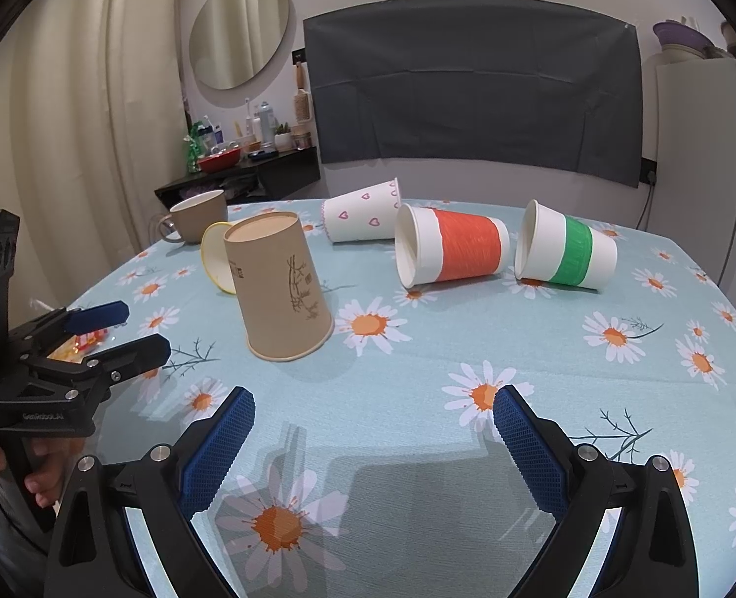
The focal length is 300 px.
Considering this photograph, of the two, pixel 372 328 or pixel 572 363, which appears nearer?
pixel 572 363

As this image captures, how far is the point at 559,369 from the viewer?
16.8cm

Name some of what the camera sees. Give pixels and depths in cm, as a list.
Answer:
- green-banded cup [566, 250]: 21.3 cm
- brown cup [285, 287]: 18.2 cm
- red-banded cup [452, 250]: 22.9 cm

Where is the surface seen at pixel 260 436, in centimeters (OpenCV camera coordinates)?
(-6.1, 7.7, 15.1)

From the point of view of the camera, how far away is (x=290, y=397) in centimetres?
17.4

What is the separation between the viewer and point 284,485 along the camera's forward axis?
12.6 cm

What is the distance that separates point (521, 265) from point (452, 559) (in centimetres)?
24.2

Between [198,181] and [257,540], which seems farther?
[198,181]

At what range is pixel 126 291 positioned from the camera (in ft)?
1.086

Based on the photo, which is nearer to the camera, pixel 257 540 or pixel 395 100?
pixel 257 540

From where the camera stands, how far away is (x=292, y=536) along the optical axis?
0.337ft

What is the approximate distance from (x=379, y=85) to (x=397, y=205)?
2.611 feet

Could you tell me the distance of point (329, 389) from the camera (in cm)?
17.9

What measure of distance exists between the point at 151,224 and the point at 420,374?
130.8 cm

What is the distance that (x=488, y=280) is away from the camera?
265mm

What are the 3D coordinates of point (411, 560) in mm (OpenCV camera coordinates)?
(18, 109, 91)

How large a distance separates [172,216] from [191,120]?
3.655ft

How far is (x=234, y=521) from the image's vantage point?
0.107m
